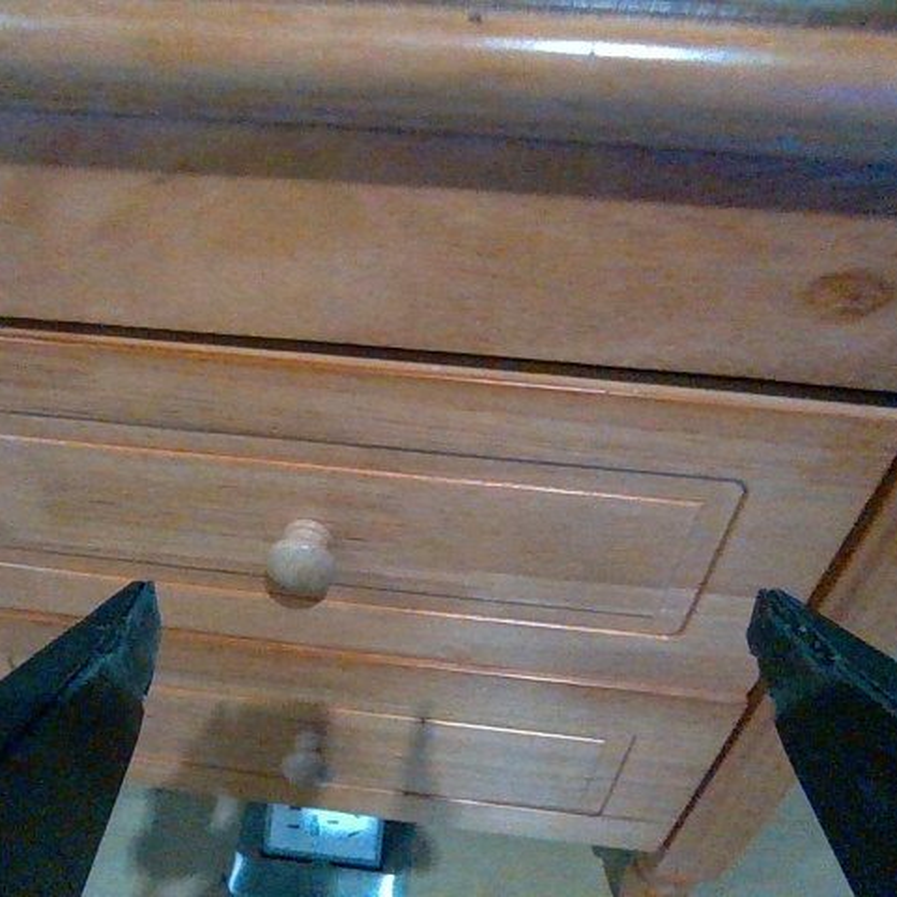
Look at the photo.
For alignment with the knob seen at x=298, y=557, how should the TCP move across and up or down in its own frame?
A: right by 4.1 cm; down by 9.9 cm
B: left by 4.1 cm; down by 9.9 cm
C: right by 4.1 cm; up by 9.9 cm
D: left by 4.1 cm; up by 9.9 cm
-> B: left by 4.1 cm; down by 9.9 cm
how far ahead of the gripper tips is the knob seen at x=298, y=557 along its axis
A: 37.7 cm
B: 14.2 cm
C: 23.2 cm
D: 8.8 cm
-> B: 14.2 cm
